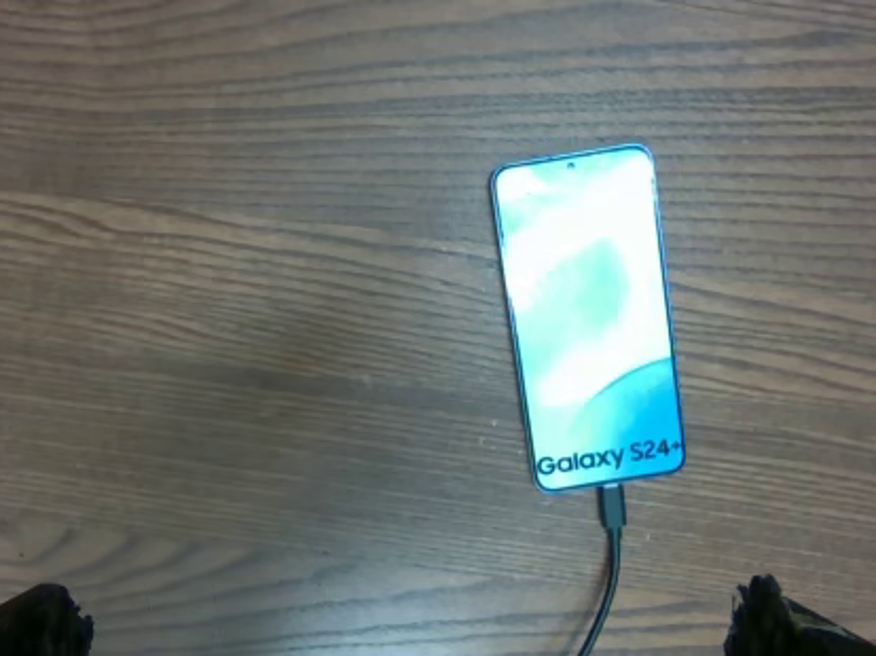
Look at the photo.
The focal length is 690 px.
How wide is the phone from the gripper's point of view in inches?
2.9
Give me a length estimate for the phone. Measure in inches.
6.2
